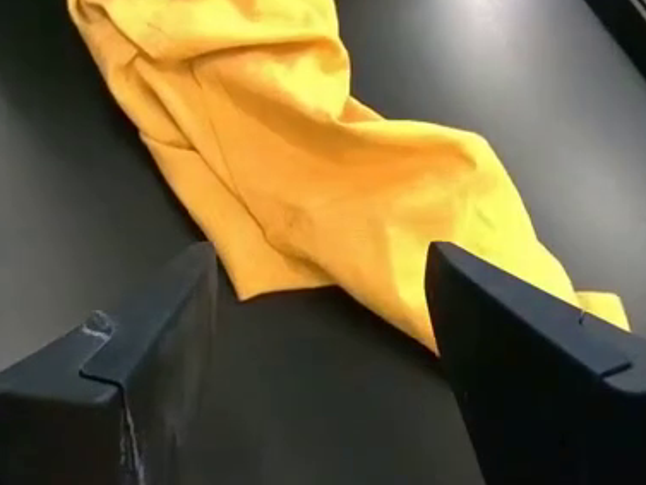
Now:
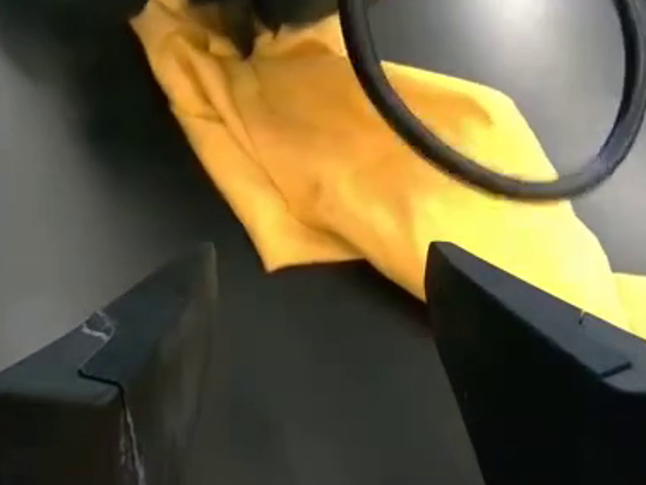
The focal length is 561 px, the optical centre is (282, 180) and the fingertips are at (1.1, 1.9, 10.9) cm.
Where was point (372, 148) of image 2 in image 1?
[348, 176]
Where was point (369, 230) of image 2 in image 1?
[344, 257]
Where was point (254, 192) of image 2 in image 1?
[227, 219]
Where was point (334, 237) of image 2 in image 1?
[309, 264]
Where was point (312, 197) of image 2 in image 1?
[287, 224]
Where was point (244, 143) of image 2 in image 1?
[216, 168]
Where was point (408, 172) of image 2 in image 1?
[384, 201]
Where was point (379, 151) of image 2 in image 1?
[355, 179]
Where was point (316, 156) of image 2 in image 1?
[291, 183]
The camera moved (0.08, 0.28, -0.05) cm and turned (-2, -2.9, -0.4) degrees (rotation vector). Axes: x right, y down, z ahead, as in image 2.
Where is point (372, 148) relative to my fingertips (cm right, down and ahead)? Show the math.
Same point in image 1: (348, 176)
Lens distortion: small
Without the rotation = (348, 176) rotated by (2, 2.9, 0.4) degrees = (377, 157)
Shift in y = 157 - 148 = 9 px, too small to triangulate
Depth by eye: about 25.8 cm
Right of the camera = (x - centre x) * depth / focal length = (372 - 282) * 25.8 / 561 = 4.1 cm
Down from the camera = (y - centre y) * depth / focal length = (148 - 180) * 25.8 / 561 = -1.5 cm
Offset = (right, down, depth) - fingertips = (4.1, -1.5, 25.8) - (1.1, 1.9, 10.9) = (3.0, -3.4, 14.9) cm
Would closing now pinch that exact spot? no
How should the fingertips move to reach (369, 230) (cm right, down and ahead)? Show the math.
Same point in image 1: (344, 257)
Lens distortion: small
Without the rotation = (344, 257) rotated by (2, 2.9, 0.4) degrees = (372, 238)
Shift in y = 238 - 230 = 8 px, too small to triangulate
Depth by eye: about 25.5 cm
Right of the camera = (x - centre x) * depth / focal length = (369 - 282) * 25.5 / 561 = 4.0 cm
Down from the camera = (y - centre y) * depth / focal length = (230 - 180) * 25.5 / 561 = 2.3 cm
Offset = (right, down, depth) - fingertips = (4.0, 2.3, 25.5) - (1.1, 1.9, 10.9) = (2.9, 0.4, 14.6) cm
Would closing now pinch that exact spot? no
